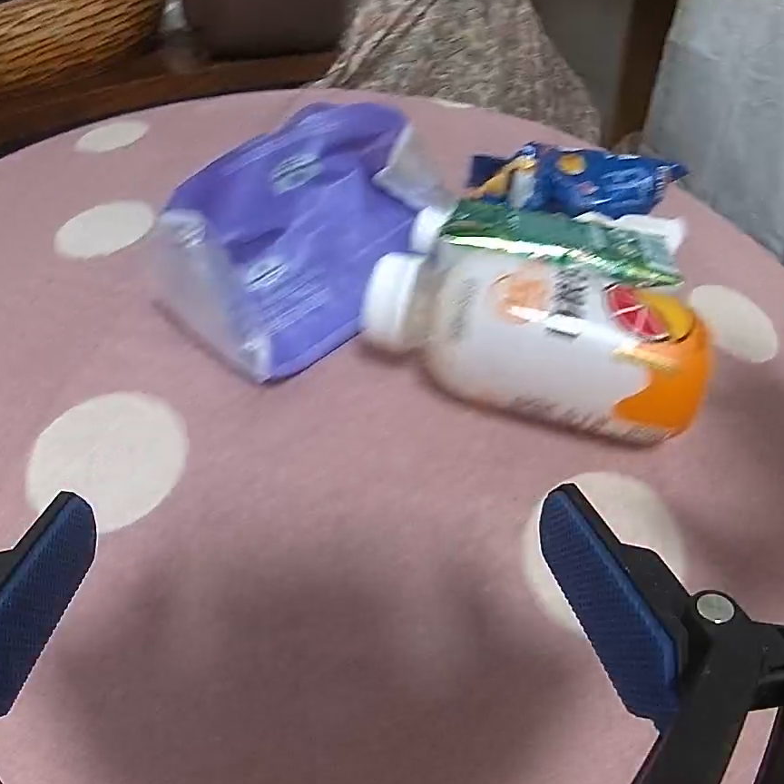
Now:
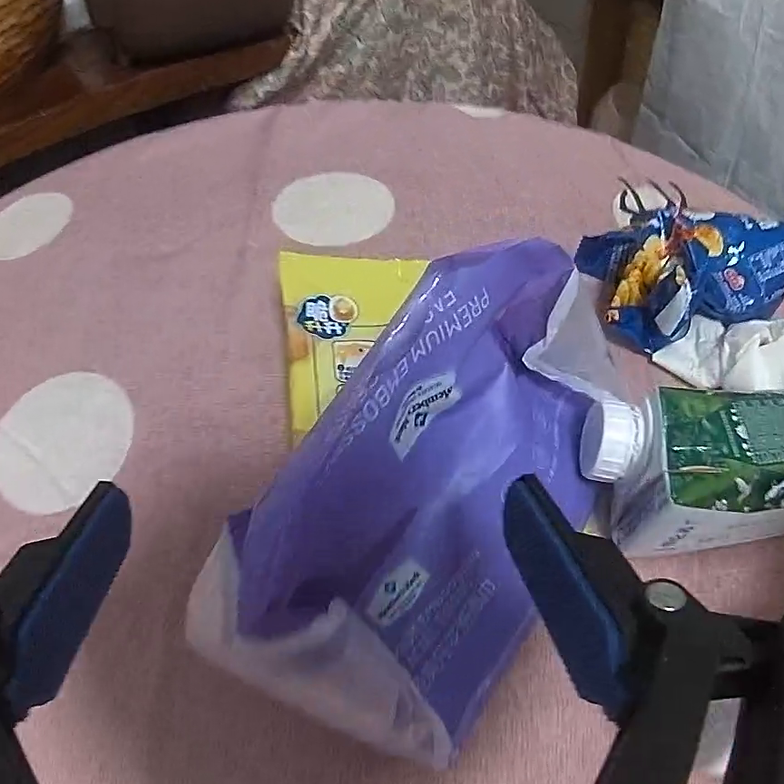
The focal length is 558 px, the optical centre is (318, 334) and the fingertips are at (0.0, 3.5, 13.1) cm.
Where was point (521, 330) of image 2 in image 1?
[376, 164]
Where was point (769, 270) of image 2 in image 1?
[619, 184]
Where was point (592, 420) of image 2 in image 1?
[415, 220]
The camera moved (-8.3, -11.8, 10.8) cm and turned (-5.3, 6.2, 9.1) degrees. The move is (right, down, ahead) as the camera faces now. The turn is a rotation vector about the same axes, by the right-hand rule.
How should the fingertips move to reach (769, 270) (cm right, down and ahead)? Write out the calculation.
In image 1: (619, 184)
Lens distortion: too large to triangulate
Depth by eye ≈ 20.6 cm
Right of the camera ≈ 22.1 cm
Down from the camera ≈ -3.1 cm
Offset = (right, down, depth) − fingertips = (22.1, -3.1, 20.6) − (0.0, 3.5, 13.1) = (22.1, -6.6, 7.5) cm
Between the fingers? no
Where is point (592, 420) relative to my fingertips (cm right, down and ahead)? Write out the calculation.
In image 1: (415, 220)
Lens distortion: large, but it has little effect on this depth
Without the rotation = (415, 220) rotated by (5.3, -6.2, -9.1) degrees = (332, 157)
Disparity in y = 157 − 420 = -263 px
Pixels from centre = 157 − 334 = -177 px
Depth = (focal length × move down − pixels from centre × move ahead) / disparity = (558 × (-11.8) − (-177) × 10.8) / (-263) = (-6584.4 − (-1911.6)) / (-263) = -4672.8 / (-263) = 17.8 cm
Right of the camera ≈ 9.7 cm
Down from the camera ≈ 3.0 cm
Offset = (right, down, depth) − fingertips = (9.7, 3.0, 17.8) − (0.0, 3.5, 13.1) = (9.7, -0.5, 4.7) cm
Between the fingers? no
